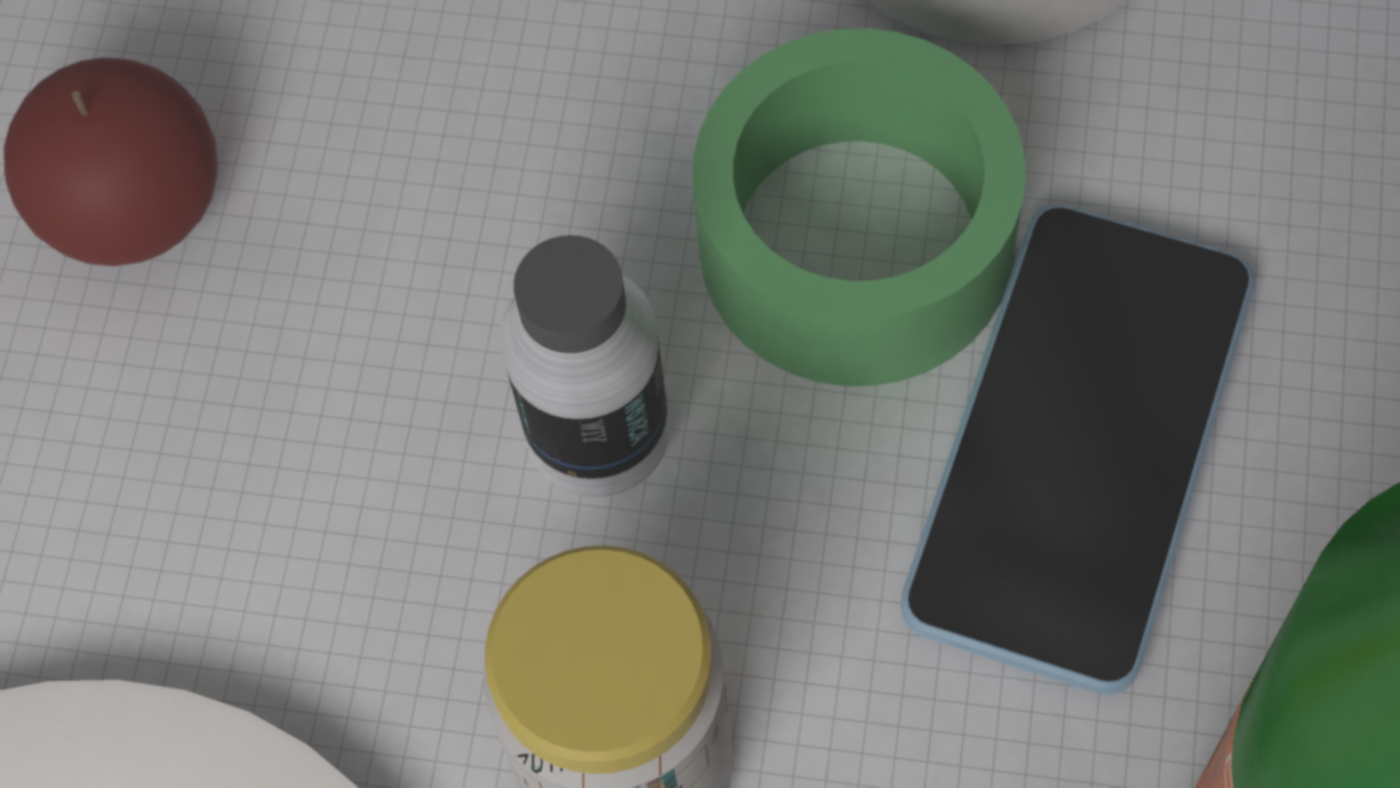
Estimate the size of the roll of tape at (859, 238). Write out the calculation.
Actual size ≈ 11.0 cm
Edge pixels: (859, 29), (859, 385)
Apparent size = 385 − 29 = 356 px
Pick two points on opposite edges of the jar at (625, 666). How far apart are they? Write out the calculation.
Actual size ≈ 6.2 cm
Edge pixels: (484, 666), (722, 666)
Apparent size = 722 − 484 = 238 px
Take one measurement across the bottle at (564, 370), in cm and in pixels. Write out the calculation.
Actual size ≈ 4.3 cm
Edge pixels: (510, 384), (659, 347)
Apparent size = √((659 − 510)² + (384 − 347)²) = 154 px
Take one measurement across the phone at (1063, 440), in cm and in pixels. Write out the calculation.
Actual size ≈ 7.2 cm
Edge pixels: (965, 408), (1195, 483)
Apparent size = √((1195 − 965)² + (483 − 408)²) = 242 px
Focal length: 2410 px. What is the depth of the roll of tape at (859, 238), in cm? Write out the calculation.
Depth = focal length × actual size / apparent size = 2410 × 11.0 / 356 = 74.5 cm
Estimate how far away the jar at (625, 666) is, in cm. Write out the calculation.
Depth = focal length × actual size / apparent size = 2410 × 6.2 / 238 = 62.8 cm
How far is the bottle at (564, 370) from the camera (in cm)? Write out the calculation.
Depth = focal length × actual size / apparent size = 2410 × 4.3 / 154 = 67.3 cm
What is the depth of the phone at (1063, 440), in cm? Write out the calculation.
Depth = focal length × actual size / apparent size = 2410 × 7.2 / 242 = 71.7 cm
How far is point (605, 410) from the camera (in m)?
0.682
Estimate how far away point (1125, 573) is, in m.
0.712
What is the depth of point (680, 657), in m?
0.604
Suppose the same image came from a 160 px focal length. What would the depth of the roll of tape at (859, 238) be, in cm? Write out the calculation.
Depth = focal length × actual size / apparent size = 160 × 11.0 / 356 = 4.9 cm
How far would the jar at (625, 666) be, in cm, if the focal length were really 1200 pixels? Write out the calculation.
Depth = focal length × actual size / apparent size = 1200 × 6.2 / 238 = 31.3 cm
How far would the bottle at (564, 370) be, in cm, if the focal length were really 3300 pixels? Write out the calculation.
Depth = focal length × actual size / apparent size = 3300 × 4.3 / 154 = 92.1 cm
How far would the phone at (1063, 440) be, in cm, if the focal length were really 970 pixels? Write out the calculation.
Depth = focal length × actual size / apparent size = 970 × 7.2 / 242 = 28.9 cm
